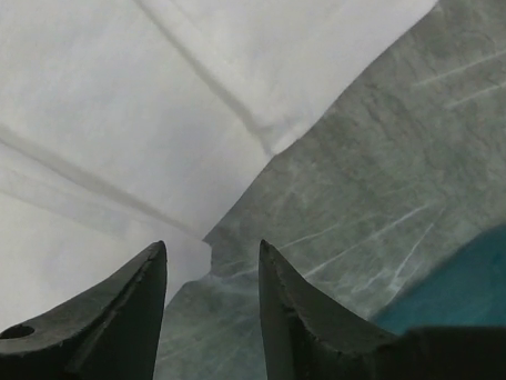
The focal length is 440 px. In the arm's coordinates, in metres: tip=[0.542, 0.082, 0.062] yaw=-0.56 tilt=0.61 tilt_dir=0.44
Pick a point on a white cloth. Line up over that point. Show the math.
White cloth: at (104, 82)
Going straight down, the gripper lands at: (178, 208)
Gap right in the image ≈ -0.025 m
Gap up in the image ≈ 0.054 m
Image right, in the arm's axes = (cos(yaw), sin(yaw)) = (cos(-0.56), sin(-0.56)) = (0.847, -0.531)
Image up, in the arm's axes = (-sin(yaw), cos(yaw)) = (0.531, 0.847)
Move = gap right × image right + gap up × image up = -0.025 × (0.847, -0.531) + 0.054 × (0.531, 0.847) = (0.007, 0.059) m
Target = tip + move = (0.542, 0.082) + (0.007, 0.059) = (0.549, 0.141) m
Length of the move = √(0.007² + 0.059²) = 0.059 m
Already lined up (within 0.02 m)? 0.059 ≥ 0.02, so no
